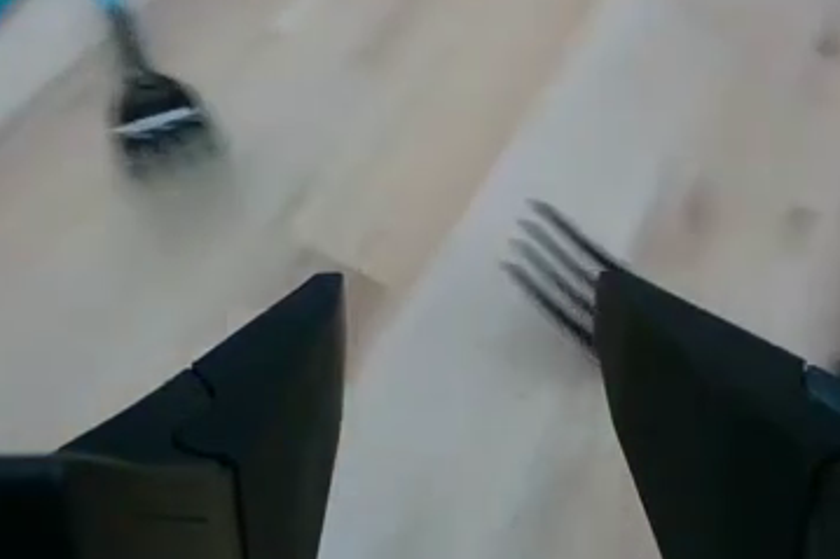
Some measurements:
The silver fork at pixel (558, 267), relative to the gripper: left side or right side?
Right
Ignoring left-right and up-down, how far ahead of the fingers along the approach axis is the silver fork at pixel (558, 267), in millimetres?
Approximately 79 mm
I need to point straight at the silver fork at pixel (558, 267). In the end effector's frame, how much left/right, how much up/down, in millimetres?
30 mm right, 33 mm down
